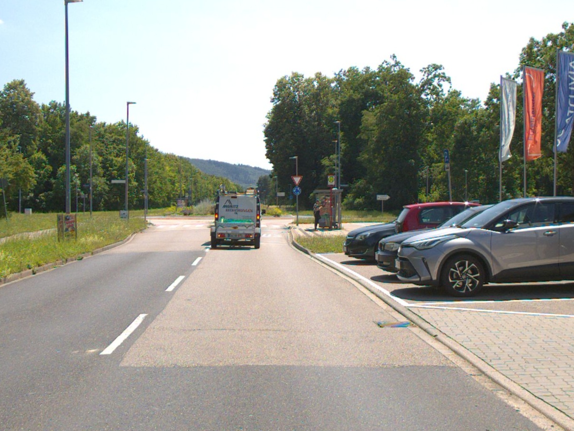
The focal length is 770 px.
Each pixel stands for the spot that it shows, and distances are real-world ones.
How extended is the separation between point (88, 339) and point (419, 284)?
19.4ft

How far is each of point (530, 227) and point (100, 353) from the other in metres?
7.65

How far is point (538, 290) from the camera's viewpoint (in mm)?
13330

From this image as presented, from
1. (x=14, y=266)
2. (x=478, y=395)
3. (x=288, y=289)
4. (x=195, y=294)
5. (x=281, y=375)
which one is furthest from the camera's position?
(x=14, y=266)

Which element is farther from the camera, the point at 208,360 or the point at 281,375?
the point at 208,360

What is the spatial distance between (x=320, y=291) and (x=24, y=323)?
18.4ft

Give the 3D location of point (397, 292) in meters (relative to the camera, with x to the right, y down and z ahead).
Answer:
(1.95, 1.29, 13.53)

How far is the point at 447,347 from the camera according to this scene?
8611 millimetres

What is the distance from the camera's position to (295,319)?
1060 centimetres

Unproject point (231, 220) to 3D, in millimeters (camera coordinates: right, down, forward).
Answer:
(-2214, 161, 30313)

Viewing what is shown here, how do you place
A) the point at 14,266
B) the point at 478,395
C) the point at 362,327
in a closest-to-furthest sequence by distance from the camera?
the point at 478,395, the point at 362,327, the point at 14,266

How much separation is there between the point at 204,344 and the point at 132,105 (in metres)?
48.1

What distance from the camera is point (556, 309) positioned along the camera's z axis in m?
11.1

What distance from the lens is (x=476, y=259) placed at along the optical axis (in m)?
12.6

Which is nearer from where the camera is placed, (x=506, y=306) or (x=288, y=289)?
(x=506, y=306)

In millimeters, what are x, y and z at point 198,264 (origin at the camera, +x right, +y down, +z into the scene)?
(-2381, 1245, 20485)

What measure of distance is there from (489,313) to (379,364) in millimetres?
3608

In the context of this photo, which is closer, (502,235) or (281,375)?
(281,375)

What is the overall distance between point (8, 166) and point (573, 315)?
51.1 meters

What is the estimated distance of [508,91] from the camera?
38.3 m

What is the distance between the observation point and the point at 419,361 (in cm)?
776

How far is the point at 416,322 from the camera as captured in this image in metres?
10.4

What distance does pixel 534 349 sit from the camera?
8.27m
